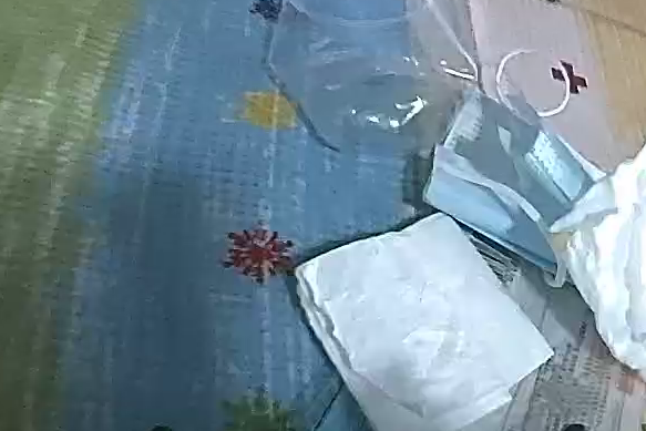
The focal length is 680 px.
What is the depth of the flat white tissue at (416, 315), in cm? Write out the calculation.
Physical size ≈ 6.4 cm
Endpoints: (370, 238), (478, 417)
Size in the image = √((478 - 370)² + (417 - 238)²) = 209 px
Depth = focal length · physical size / size in the image = 680 · 6.4 / 209 = 20.8 cm
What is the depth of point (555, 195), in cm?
21.3
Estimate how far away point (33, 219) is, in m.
0.192
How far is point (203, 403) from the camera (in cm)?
18.4
